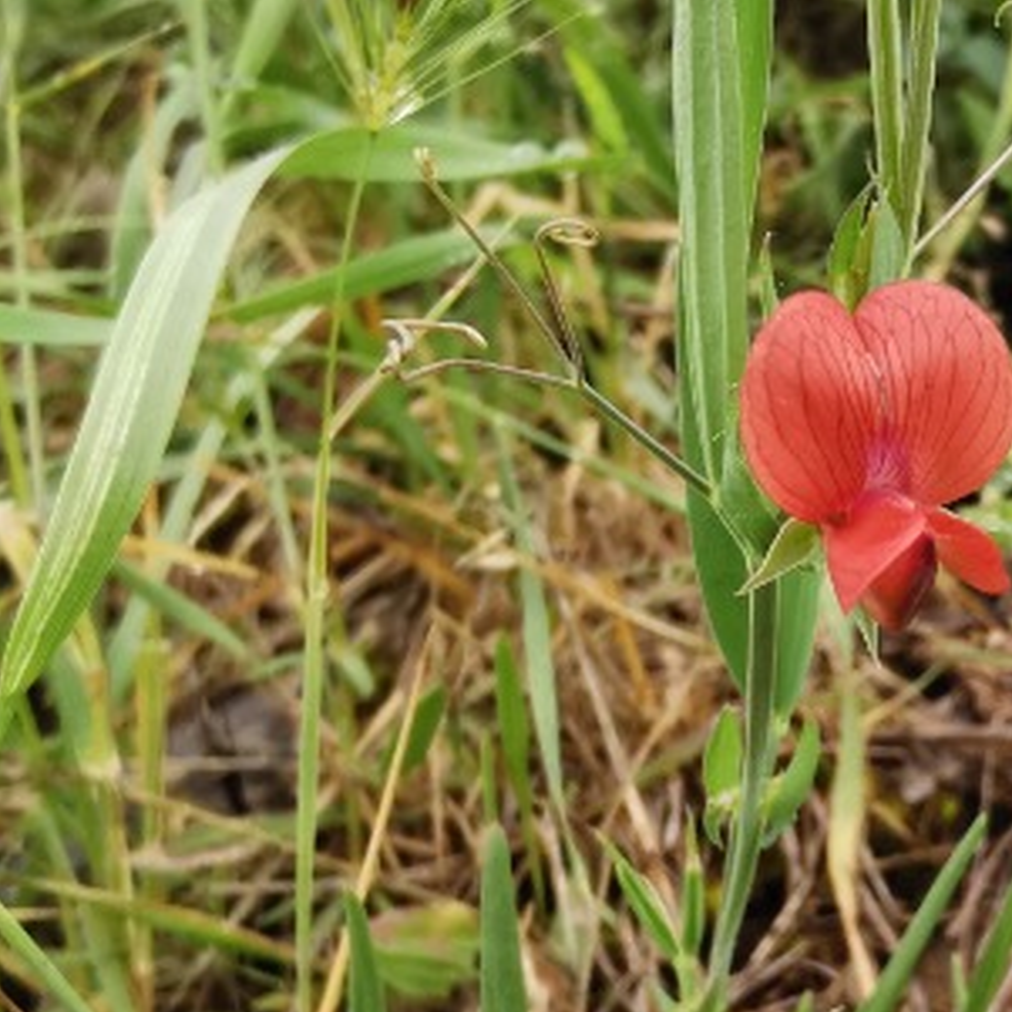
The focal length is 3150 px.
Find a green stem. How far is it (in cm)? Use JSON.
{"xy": [314, 731], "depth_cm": 24.6}
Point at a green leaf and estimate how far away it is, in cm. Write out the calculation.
Position in the image: (132, 418)
Edges: (11, 694), (280, 149)
Size in pixels = √((280 − 11)² + (694 − 149)²) = 608 px
True size ≈ 4.2 cm
Depth = focal length × true size / size in pixels = 3150 × 4.2 / 608 = 21.8 cm
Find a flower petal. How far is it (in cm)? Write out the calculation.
Position in the image: (811, 408)
Edges: (808, 294), (811, 519)
Size in pixels = √((811 − 808)² + (519 − 294)²) = 225 px
True size ≈ 1.5 cm
Depth = focal length × true size / size in pixels = 3150 × 1.5 / 225 = 21.0 cm
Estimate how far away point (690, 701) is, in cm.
33.5
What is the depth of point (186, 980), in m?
0.305
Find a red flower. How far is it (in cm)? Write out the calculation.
Position in the image: (882, 435)
Edges: (859, 307), (912, 616)
Size in pixels = √((912 − 859)² + (616 − 307)²) = 314 px
True size ≈ 2.2 cm
Depth = focal length × true size / size in pixels = 3150 × 2.2 / 314 = 22.1 cm
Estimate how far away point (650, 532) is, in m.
0.355
